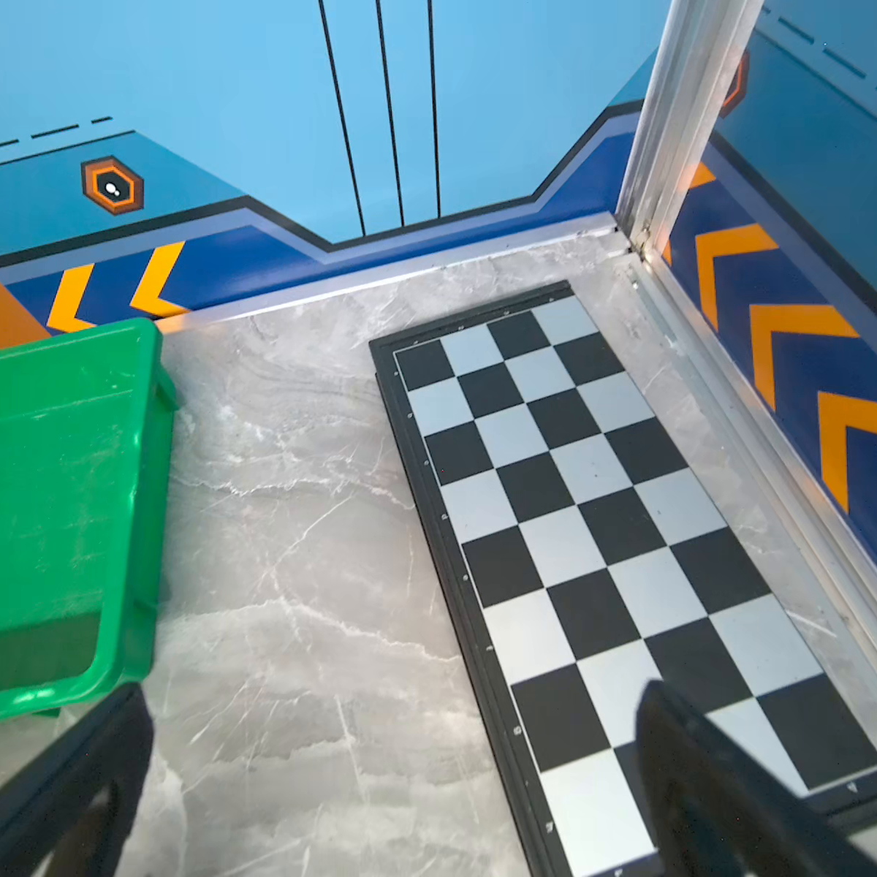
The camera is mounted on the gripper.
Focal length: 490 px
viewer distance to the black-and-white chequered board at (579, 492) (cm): 28.9
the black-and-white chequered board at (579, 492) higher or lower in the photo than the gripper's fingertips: higher
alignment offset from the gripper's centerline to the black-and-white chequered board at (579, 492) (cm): 10.8 right, 7.2 down
